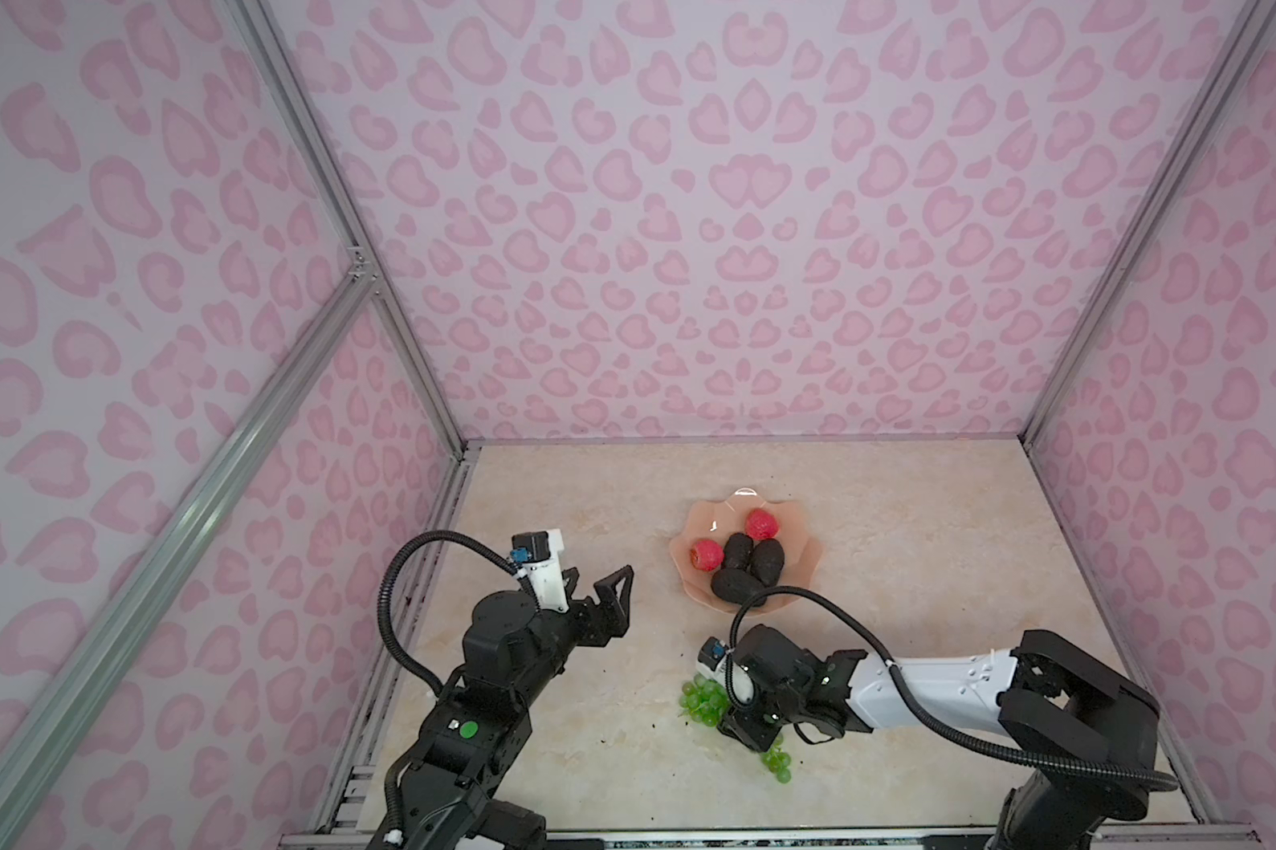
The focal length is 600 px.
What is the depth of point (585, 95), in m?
0.809
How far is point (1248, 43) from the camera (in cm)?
72.7
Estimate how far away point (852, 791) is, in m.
0.812
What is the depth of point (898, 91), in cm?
80.7
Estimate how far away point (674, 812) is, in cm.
80.0
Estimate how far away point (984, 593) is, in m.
1.005
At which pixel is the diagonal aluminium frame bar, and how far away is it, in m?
(116, 644), 0.529 m
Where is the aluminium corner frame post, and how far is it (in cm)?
(262, 29), 71.6 cm
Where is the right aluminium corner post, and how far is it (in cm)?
(1252, 27), 72.0 cm
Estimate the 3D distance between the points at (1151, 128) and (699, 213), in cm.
63.5
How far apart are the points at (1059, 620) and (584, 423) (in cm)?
93.9
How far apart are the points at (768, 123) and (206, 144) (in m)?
0.678
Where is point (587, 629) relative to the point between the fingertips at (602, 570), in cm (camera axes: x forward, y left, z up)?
-9.1, 0.0, -5.4
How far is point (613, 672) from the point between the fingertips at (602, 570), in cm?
24.6
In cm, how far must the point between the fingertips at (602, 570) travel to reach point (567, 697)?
26.1
